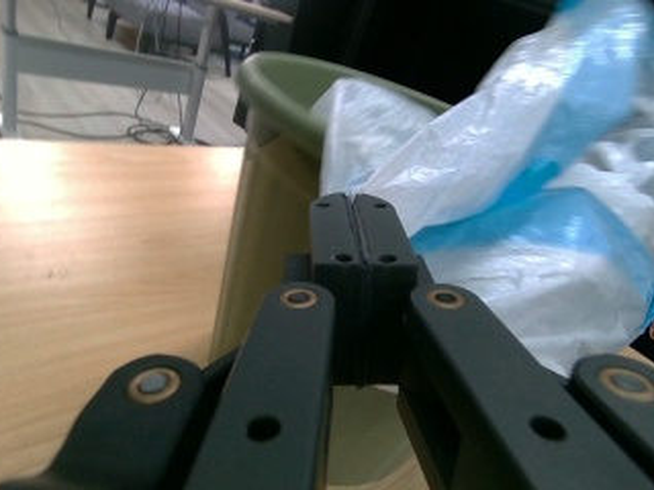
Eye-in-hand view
the bag at x=542, y=205 camera range: 6 inches
the bin at x=270, y=192 camera range: 7 inches
the spot at pixel x=548, y=237 camera range: 5 inches
the spot at pixel x=499, y=464 camera range: 2 inches
the spot at pixel x=76, y=107 camera range: 82 inches
the spot at pixel x=201, y=274 camera range: 15 inches
the spot at pixel x=628, y=437 observed depth: 2 inches
